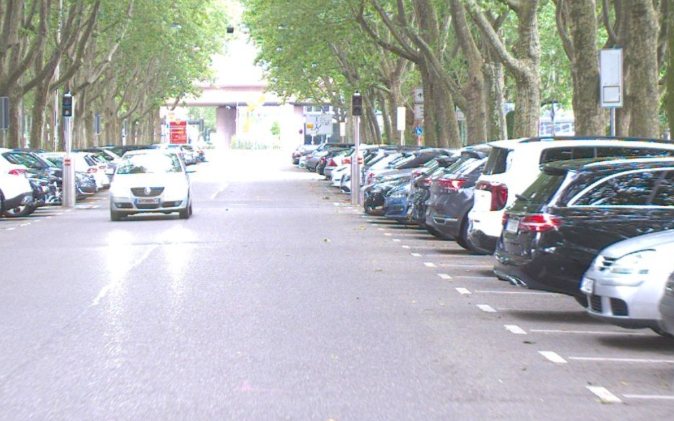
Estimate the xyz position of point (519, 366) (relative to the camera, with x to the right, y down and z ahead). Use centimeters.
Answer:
(127, 108, 1573)

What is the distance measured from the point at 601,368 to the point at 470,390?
6.44 ft

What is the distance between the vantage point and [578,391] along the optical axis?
14.3m

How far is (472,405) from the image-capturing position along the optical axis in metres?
13.5

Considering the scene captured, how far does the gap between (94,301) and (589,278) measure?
4.92 meters

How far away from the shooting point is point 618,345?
17.9 meters

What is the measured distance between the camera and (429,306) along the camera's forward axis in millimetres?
21666

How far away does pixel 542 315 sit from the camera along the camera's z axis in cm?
2076

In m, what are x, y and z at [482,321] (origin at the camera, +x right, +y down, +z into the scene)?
(1.30, 0.98, 20.01)

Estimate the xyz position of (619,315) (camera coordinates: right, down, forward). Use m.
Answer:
(2.22, 0.82, 17.78)

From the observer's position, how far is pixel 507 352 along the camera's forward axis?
16.9m

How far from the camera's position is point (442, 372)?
1534 cm

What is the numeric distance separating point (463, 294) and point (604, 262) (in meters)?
3.88

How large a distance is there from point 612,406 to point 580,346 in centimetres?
428

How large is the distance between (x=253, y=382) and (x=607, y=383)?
2357mm

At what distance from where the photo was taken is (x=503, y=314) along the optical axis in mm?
20913

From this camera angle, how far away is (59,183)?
170ft
